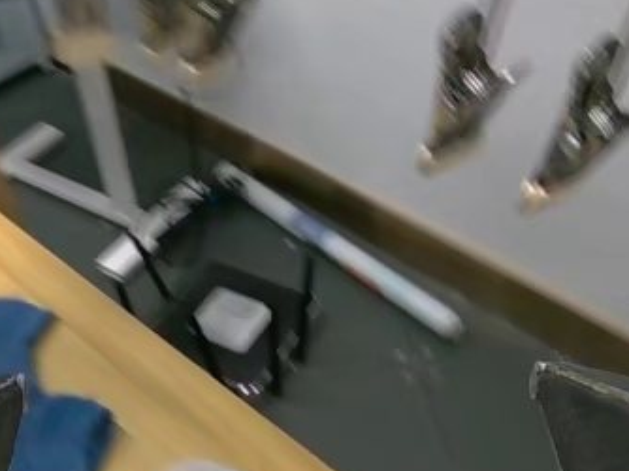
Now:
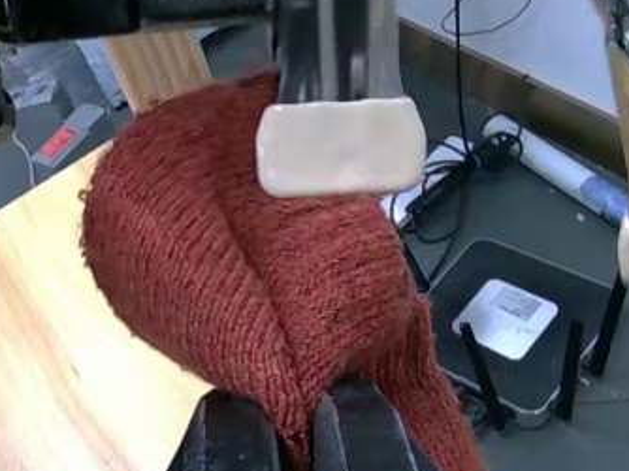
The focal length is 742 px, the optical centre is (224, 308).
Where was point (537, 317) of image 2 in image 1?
[256, 320]
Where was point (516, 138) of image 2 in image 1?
[240, 181]
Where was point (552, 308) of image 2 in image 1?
[267, 312]
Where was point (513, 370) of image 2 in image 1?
[236, 358]
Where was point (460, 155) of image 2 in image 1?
[198, 195]
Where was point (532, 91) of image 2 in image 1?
[252, 144]
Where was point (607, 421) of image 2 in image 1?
[306, 393]
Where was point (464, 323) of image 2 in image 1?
[196, 321]
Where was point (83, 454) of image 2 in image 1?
out of view
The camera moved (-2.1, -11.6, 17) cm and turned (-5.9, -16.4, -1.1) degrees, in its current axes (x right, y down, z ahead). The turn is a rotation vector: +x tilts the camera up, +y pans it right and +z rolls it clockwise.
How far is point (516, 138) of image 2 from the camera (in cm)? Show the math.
Same point in image 1: (240, 181)
Lens distortion: small
Corrected for the turn = (240, 181) rotated by (5.9, 16.4, 1.1) degrees = (467, 94)
Shift in x = 467 − 516 = -49 px
Pixels from centre = 467 − 224 = 243 px
Depth = (focal length × move right − pixels from centre × move ahead) / shift = (742 × (-2.1) − 243 × 17) / (-49) = (-1558.2 − 4131) / (-49) = -5689.2 / (-49) = 116.1 cm
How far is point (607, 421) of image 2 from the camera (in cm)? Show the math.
Same point in image 1: (306, 393)
Lens distortion: small
Corrected for the turn = (306, 393) rotated by (5.9, 16.4, 1.1) degrees = (532, 323)
Shift in y = 323 − 421 = -98 px
Pixels from centre = 323 − 308 = 15 px
Depth = (focal length × move down − pixels from centre × move ahead) / shift = (742 × (-11.6) − 15 × 17) / (-98) = (-8607.2 − 255) / (-98) = -8862.2 / (-98) = 90.4 cm
